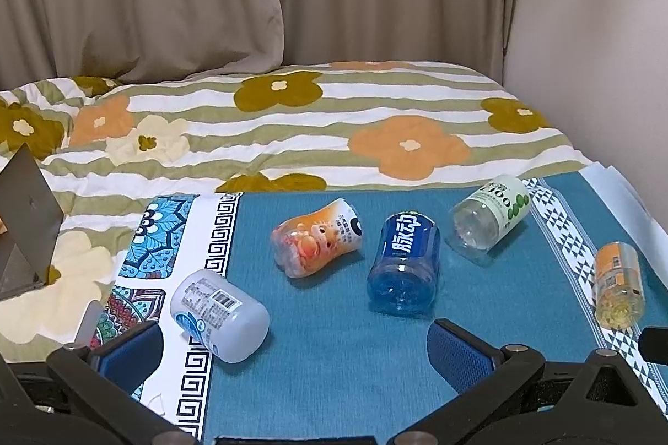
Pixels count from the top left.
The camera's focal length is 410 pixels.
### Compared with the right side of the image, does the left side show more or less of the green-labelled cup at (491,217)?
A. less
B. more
A.

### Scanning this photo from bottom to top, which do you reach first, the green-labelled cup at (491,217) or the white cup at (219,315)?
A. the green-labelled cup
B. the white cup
B.

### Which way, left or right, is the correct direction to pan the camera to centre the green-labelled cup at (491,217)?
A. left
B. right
B.

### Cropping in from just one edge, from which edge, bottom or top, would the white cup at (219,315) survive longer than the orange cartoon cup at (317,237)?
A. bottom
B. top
B.

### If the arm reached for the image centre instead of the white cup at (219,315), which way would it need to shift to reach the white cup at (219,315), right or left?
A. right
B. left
B.

